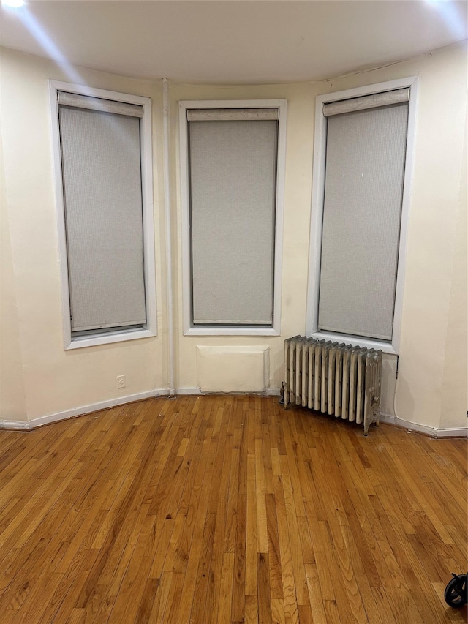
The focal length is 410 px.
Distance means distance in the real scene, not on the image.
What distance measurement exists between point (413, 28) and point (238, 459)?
3.13 meters

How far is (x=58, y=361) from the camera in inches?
140

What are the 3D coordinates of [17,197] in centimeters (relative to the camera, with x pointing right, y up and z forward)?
(-167, 88, 320)

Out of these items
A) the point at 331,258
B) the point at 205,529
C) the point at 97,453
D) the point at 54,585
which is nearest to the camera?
the point at 54,585

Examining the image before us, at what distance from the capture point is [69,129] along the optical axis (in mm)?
3412

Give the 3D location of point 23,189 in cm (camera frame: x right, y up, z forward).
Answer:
(-164, 96, 321)

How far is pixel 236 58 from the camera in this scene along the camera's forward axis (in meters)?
3.13

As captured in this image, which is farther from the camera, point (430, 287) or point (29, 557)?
point (430, 287)

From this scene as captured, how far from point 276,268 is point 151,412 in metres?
1.78

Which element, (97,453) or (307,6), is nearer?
(307,6)

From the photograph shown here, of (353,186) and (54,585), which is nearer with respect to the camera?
(54,585)

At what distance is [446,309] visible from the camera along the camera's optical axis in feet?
10.4

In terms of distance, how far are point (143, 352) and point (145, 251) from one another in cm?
98

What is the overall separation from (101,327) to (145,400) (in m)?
0.85

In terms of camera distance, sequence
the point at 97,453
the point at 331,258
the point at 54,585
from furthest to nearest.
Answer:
the point at 331,258 → the point at 97,453 → the point at 54,585

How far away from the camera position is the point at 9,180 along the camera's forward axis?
315cm

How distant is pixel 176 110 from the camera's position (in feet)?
12.4

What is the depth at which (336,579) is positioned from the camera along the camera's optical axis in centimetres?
195

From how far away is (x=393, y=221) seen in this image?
340 centimetres

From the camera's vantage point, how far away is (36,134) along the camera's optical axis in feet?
10.6

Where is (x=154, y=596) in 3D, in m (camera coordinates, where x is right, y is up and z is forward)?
(-0.36, -1.28, 1.86)

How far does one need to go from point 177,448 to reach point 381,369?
1.78 metres

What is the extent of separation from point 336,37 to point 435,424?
2.96 m
